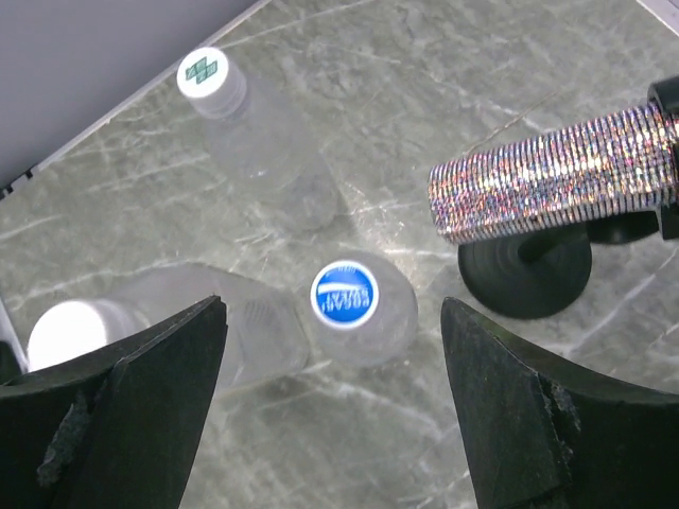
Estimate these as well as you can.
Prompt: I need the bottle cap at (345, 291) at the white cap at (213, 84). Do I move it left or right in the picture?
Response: left

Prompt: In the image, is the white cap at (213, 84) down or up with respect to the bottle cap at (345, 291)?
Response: up

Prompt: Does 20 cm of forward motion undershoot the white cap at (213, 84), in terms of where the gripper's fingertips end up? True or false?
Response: false

